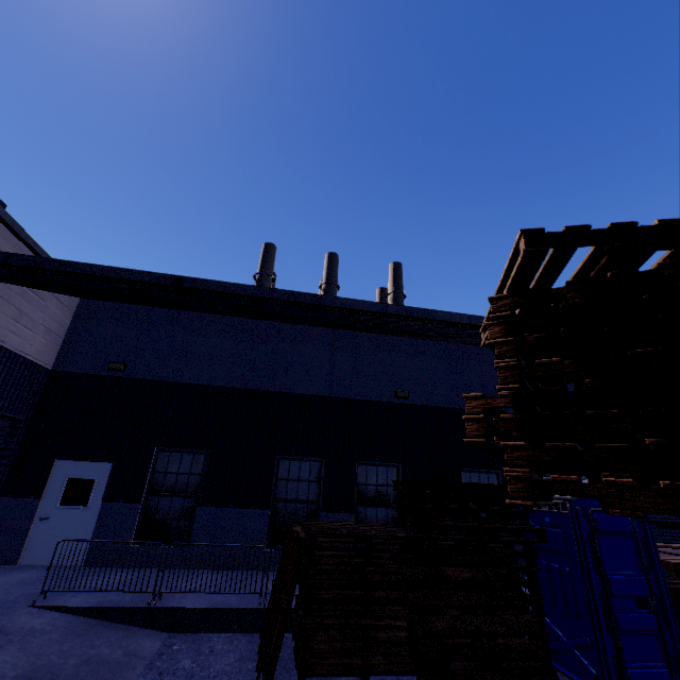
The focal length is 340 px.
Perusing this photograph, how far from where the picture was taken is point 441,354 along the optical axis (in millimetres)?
12797

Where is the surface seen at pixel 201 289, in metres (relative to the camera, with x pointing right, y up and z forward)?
(-2.26, 0.82, 5.53)

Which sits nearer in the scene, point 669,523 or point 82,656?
point 669,523

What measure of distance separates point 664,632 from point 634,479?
5632mm

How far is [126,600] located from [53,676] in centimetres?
221

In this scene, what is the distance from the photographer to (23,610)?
19.2 feet

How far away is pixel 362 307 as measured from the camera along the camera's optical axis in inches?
231

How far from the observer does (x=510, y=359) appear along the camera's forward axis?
2842 mm

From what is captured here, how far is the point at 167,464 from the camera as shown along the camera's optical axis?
998cm

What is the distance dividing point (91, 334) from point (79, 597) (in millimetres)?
7360

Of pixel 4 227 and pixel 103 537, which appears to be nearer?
pixel 4 227

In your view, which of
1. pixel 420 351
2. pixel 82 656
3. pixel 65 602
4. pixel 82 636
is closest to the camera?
pixel 82 656

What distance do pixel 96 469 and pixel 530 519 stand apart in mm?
11011

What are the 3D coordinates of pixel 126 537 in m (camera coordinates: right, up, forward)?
(-5.67, -5.24, 9.05)

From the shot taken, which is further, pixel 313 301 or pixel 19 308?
pixel 19 308

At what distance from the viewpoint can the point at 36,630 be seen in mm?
5340

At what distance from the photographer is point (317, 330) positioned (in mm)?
12289

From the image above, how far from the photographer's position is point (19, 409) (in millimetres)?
9258

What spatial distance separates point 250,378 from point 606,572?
9.55m

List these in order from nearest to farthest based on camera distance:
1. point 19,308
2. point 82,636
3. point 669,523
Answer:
point 669,523 → point 82,636 → point 19,308

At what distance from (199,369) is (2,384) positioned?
184 inches

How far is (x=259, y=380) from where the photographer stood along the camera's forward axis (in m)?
11.2

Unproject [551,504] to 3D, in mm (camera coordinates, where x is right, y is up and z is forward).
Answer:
(2237, -1732, 3588)
